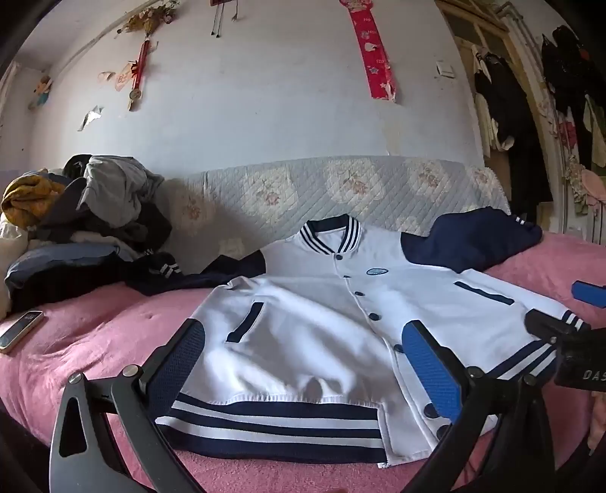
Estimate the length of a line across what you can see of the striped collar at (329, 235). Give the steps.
Actual size ≈ 18.8 cm
Endpoints: (303, 240), (360, 230)
Size in pixels = √((360 - 303)² + (240 - 230)²) = 58 px
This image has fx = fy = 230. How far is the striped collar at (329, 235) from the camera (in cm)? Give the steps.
Distance from the camera = focal length · actual size / size in pixels = 230 · 18.8 / 58 = 74.6 cm
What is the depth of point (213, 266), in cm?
64.7
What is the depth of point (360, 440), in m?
0.129
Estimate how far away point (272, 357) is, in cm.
23.7
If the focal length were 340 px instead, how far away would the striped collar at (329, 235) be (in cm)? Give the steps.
Distance from the camera = focal length · actual size / size in pixels = 340 · 18.8 / 58 = 110.2 cm
